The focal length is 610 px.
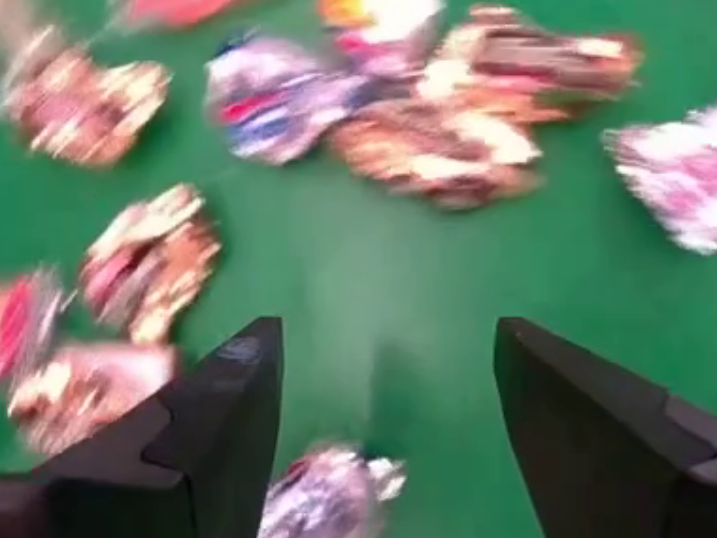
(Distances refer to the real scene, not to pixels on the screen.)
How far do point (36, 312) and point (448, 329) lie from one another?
0.388ft

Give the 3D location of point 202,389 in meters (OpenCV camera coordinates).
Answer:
(-0.019, 0.015, 0.076)

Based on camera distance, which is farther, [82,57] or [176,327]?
[82,57]

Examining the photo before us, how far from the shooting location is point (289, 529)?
145 mm

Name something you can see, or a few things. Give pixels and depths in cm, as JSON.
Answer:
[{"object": "sweet", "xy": [319, 504], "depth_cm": 14.4}]

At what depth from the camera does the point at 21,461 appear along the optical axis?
0.174 m

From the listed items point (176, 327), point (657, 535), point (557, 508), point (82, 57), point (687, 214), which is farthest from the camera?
point (82, 57)

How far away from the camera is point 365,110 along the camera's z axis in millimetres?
162

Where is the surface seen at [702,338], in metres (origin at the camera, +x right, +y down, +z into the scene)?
(0.082, 0.017, 0.148)

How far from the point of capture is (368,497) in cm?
14.2

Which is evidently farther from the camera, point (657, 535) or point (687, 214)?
point (687, 214)

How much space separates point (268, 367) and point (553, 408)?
0.132 feet

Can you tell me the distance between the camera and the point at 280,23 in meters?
0.187

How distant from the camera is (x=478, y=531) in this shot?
14.9 cm

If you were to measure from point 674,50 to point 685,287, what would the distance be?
64 millimetres

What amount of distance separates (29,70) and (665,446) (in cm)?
20.5

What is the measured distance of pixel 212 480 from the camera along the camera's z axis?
64 mm

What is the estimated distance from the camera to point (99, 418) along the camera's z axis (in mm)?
158
